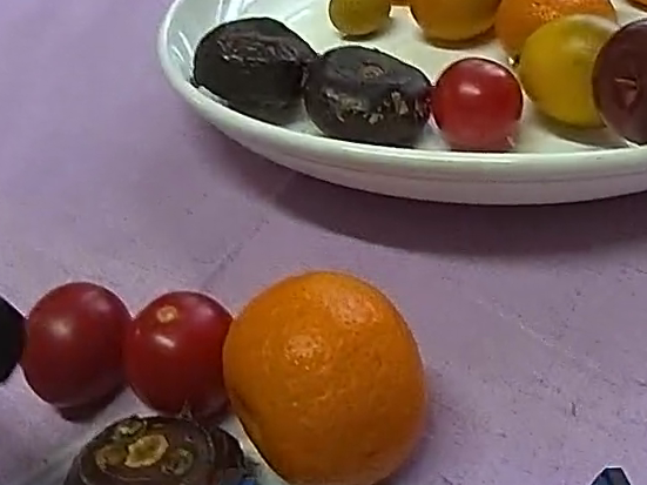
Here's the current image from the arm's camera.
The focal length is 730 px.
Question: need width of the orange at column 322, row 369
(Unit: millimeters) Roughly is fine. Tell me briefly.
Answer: roughly 39 mm

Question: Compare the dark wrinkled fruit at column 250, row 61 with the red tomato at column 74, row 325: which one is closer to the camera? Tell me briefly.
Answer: The red tomato is nearer the lens.

